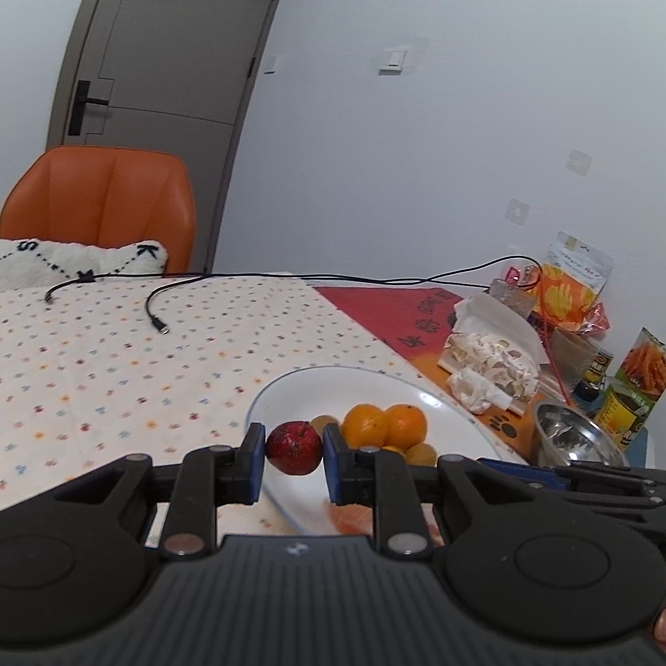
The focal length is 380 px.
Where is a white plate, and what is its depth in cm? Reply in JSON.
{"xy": [304, 394], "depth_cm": 31.0}
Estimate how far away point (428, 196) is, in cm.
94.0
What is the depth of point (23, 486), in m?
0.183
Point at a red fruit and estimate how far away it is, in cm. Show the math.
Pixel: (292, 444)
Endpoints: (294, 421), (294, 475)
Span in the image = 475 - 421 = 54 px
Actual span ≈ 2.2 cm
Depth = focal length * actual span / span in the image = 380 * 2.2 / 54 = 15.5 cm
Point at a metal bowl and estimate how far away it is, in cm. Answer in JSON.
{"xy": [565, 435], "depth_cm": 35.3}
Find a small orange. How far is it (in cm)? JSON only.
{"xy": [406, 419], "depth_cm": 29.6}
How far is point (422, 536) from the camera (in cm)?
6.1
